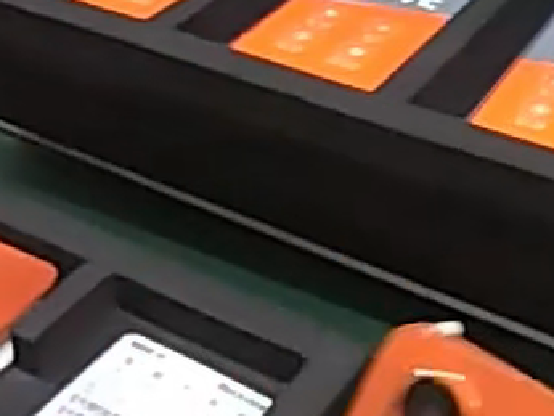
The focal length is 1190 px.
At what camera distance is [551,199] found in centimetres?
43.9

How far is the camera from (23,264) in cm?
54.9

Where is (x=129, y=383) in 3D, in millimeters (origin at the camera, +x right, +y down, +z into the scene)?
(-60, 71, 501)

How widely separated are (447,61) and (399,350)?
0.240m

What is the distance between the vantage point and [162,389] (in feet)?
1.632

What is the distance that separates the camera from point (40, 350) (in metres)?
0.520

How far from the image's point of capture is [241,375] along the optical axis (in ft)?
1.632

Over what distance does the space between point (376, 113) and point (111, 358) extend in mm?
153

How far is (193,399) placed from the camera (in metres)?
0.491

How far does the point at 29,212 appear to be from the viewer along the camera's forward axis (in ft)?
1.855

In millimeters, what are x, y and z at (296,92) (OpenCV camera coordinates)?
(8, -48, 487)

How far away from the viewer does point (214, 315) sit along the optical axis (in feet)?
1.665

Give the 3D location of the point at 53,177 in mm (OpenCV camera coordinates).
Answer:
(-115, -16, 629)

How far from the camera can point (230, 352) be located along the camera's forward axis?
503 mm
